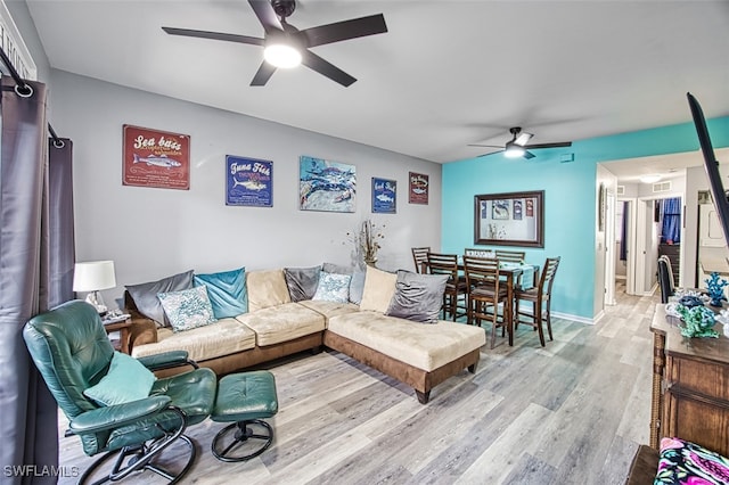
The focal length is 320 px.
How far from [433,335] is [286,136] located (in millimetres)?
3174

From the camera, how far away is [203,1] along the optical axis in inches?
76.7

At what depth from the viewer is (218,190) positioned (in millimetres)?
3717

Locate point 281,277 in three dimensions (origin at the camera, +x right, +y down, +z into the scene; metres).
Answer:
(-1.05, 0.44, 4.02)

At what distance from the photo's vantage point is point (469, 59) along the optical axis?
2568 mm

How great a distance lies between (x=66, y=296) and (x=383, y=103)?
3362mm

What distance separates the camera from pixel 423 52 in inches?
97.7

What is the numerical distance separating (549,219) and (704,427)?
14.1 ft

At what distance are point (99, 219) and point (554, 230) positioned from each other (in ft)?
19.3

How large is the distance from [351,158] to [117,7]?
3.31m

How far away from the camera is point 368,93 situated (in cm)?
325

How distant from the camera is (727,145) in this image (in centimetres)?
364

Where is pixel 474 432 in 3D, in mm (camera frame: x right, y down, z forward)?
(766, 1322, 2215)

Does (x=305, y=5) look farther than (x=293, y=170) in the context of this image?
No

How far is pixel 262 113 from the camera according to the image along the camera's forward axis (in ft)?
12.6

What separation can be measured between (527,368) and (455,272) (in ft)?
4.88

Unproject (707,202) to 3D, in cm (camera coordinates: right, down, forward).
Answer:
(476, -56, 441)

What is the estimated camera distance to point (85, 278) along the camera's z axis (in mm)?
2381

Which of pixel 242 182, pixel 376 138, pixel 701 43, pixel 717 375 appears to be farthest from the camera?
pixel 376 138

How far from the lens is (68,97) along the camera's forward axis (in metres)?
2.86

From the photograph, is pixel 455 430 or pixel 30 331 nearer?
pixel 30 331

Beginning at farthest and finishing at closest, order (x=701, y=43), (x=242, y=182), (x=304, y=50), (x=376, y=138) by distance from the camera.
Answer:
1. (x=376, y=138)
2. (x=242, y=182)
3. (x=701, y=43)
4. (x=304, y=50)

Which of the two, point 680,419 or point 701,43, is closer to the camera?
point 680,419
